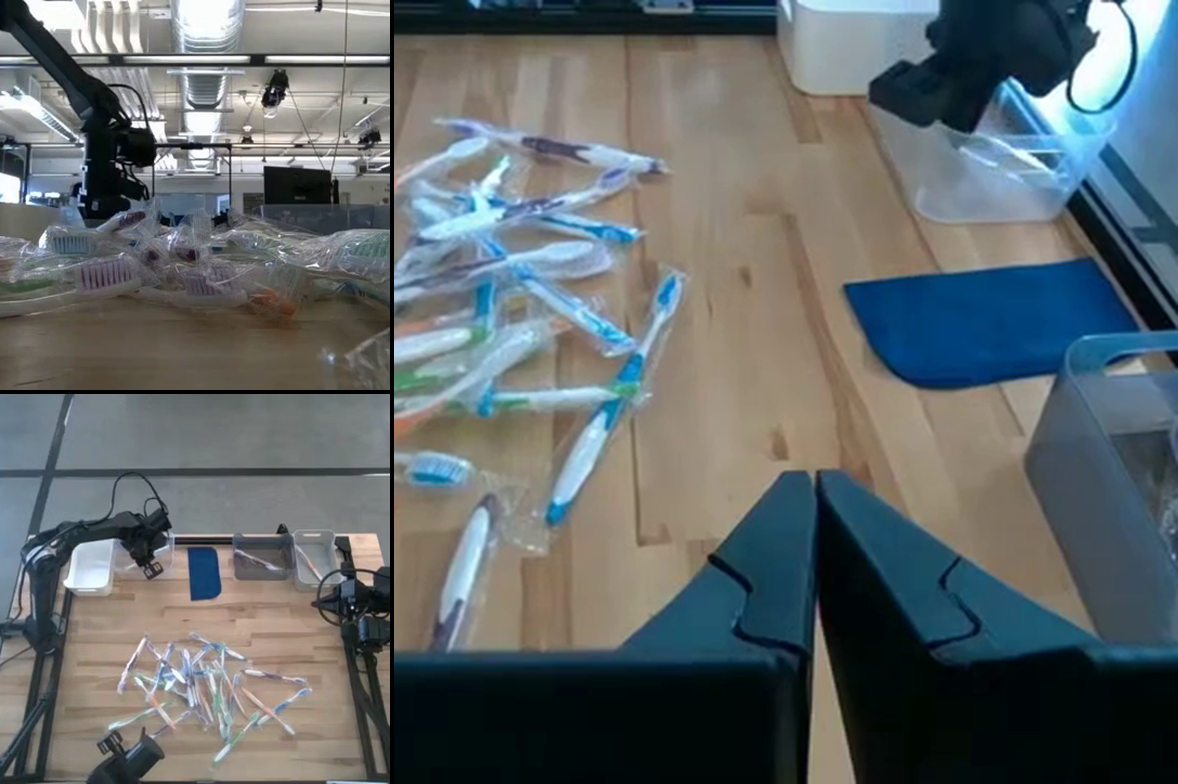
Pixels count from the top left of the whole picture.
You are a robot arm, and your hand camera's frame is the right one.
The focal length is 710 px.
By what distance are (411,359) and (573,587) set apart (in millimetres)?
158

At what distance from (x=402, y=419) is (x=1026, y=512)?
0.343 m

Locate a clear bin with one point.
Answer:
(1003, 168)

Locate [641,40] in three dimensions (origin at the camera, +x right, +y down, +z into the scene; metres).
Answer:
(-0.146, -0.353, 0.699)

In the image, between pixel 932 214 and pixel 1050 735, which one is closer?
pixel 1050 735

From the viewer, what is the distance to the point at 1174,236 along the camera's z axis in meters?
2.021

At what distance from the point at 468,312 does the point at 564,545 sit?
0.528 ft

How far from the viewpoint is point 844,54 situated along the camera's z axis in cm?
62.6

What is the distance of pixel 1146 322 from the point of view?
502mm

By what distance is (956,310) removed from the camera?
19.30 inches

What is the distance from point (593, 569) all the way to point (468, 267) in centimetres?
20.9

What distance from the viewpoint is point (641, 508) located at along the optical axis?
0.372 m

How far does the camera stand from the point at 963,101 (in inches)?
20.37

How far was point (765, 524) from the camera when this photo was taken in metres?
0.085

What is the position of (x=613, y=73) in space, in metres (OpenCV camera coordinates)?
(-0.163, -0.299, 0.652)

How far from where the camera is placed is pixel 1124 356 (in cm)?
38.5

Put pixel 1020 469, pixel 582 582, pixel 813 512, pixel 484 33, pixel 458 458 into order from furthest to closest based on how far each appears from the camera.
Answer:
1. pixel 484 33
2. pixel 1020 469
3. pixel 458 458
4. pixel 582 582
5. pixel 813 512

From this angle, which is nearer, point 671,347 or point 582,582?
point 582,582
